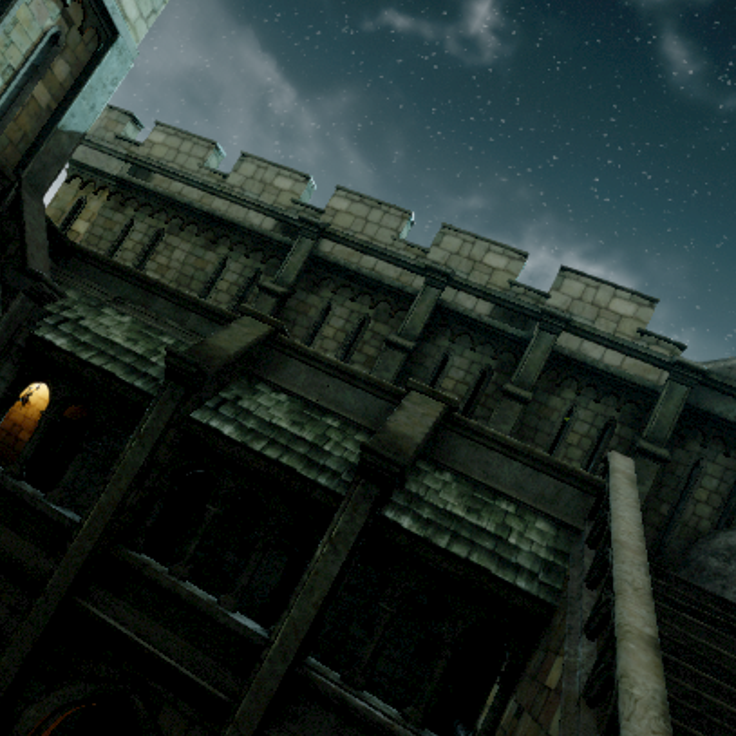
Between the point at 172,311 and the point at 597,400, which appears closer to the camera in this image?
the point at 172,311

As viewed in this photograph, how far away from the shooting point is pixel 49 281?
31.7 feet

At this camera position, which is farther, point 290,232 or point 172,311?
point 290,232

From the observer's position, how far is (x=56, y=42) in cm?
1048

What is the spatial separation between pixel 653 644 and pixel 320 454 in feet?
17.4

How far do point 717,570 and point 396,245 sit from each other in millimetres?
9897

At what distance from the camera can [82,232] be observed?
16.4 meters

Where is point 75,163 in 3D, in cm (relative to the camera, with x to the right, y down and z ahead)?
(-872, -597, 1709)

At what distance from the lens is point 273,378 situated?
10746mm

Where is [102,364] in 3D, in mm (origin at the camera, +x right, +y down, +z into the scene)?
(-4600, -52, 9584)

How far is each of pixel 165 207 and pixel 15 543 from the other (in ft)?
35.3

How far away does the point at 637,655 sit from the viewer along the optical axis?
5.13m

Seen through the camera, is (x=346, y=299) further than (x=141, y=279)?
Yes

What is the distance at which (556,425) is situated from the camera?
1341cm

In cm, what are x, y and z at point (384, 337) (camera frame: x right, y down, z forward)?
(32, -68, 1451)

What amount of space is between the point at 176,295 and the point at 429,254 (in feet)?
21.3

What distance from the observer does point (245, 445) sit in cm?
935

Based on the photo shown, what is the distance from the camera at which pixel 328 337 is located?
14606mm

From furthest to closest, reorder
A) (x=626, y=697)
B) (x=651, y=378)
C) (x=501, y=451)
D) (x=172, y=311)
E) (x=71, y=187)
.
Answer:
1. (x=71, y=187)
2. (x=651, y=378)
3. (x=172, y=311)
4. (x=501, y=451)
5. (x=626, y=697)

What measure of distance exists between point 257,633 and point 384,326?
850 cm

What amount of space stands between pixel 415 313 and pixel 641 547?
27.3ft

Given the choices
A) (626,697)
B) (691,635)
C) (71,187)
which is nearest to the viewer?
(626,697)

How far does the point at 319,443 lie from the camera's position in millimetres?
9506
